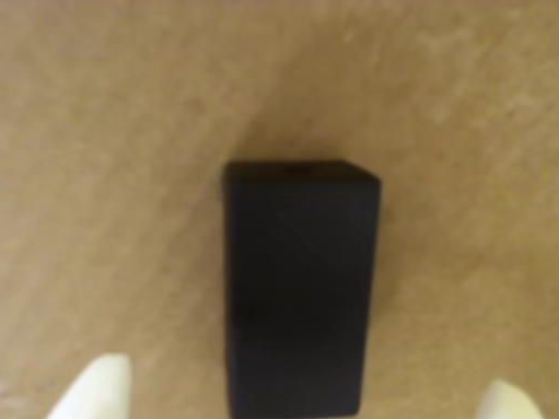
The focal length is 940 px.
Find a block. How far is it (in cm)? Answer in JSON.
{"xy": [301, 289], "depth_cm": 15.0}
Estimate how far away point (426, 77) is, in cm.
15.9
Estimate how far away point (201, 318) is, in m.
0.168
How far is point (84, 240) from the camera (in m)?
0.157
